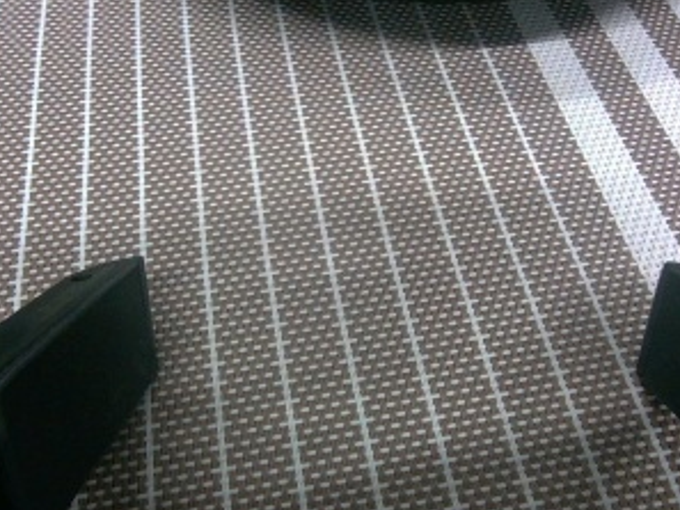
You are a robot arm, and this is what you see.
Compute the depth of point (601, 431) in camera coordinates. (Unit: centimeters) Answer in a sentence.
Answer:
Relative to the camera, point (601, 431) sits at a depth of 8.9 cm.
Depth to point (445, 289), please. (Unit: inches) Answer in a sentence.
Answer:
The distance between the lens and point (445, 289) is 4.0 in.
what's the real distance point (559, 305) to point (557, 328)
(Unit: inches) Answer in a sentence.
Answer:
The direct distance between point (559, 305) and point (557, 328) works out to 0.2 in.
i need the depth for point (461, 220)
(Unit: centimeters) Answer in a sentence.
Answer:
The depth of point (461, 220) is 10.9 cm.
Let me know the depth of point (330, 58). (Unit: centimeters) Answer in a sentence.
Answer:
Along the camera's viewing axis, point (330, 58) is 13.2 cm out.
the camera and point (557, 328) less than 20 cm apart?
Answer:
Yes.
